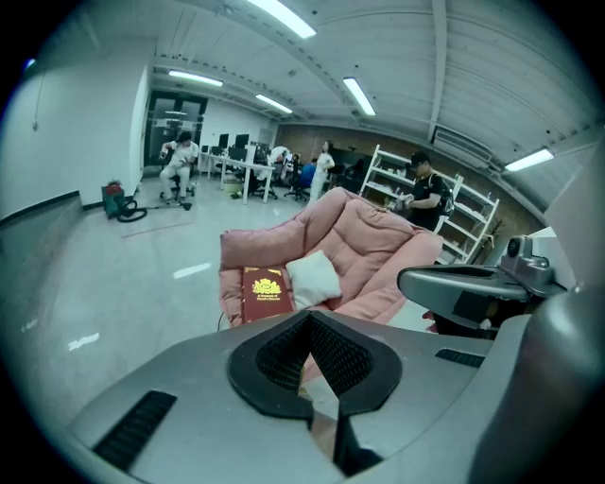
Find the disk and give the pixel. Not in the image.
Give the pixel coordinates of a book. (264, 291)
Report the depth value at the seat at (369, 236). About 24.2 inches.
